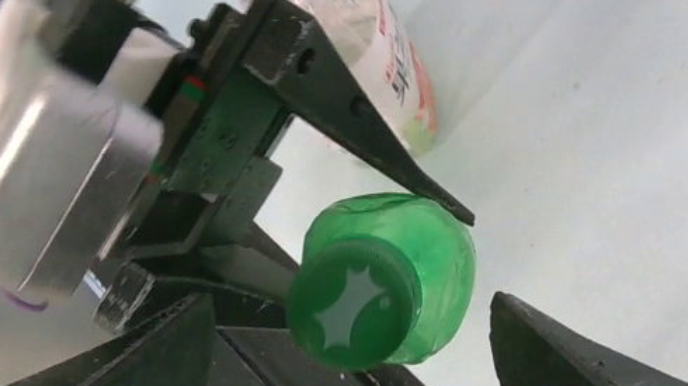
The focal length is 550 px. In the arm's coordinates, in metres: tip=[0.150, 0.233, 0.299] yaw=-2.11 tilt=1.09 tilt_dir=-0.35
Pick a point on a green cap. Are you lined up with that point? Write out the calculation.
Green cap: at (353, 302)
Where the gripper would land if it went straight down: (349, 304)
Error right in the picture ≈ 0.010 m
Error up in the picture ≈ -0.001 m
Picture right, in the arm's axes = (cos(yaw), sin(yaw)) = (cos(-2.11), sin(-2.11)) = (-0.513, -0.858)
Picture up, in the arm's axes = (-sin(yaw), cos(yaw)) = (0.858, -0.513)
Move = error right × picture right + error up × picture up = 0.010 × (-0.513, -0.858) + (-0.001) × (0.858, -0.513) = (-0.006, -0.008) m
Target = tip + move = (0.150, 0.233) + (-0.006, -0.008) = (0.144, 0.225) m
Distance to move = √((-0.006)² + (-0.008)²) = 0.010 m
Lined up (within 0.02 m)? 0.010 < 0.02, so yes
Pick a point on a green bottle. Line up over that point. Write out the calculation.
Green bottle: at (381, 294)
Where the gripper would land if it went straight down: (349, 304)
Error right in the picture ≈ 0.016 m
Error up in the picture ≈ 0.000 m
Picture right, in the arm's axes = (cos(yaw), sin(yaw)) = (cos(-2.11), sin(-2.11)) = (-0.513, -0.858)
Picture up, in the arm's axes = (-sin(yaw), cos(yaw)) = (0.858, -0.513)
Move = error right × picture right + error up × picture up = 0.016 × (-0.513, -0.858) + 0.000 × (0.858, -0.513) = (-0.008, -0.014) m
Target = tip + move = (0.150, 0.233) + (-0.008, -0.014) = (0.142, 0.219) m
Distance to move = √((-0.008)² + (-0.014)²) = 0.016 m
Lined up before moving (within 0.02 m)? 0.016 < 0.02, so yes
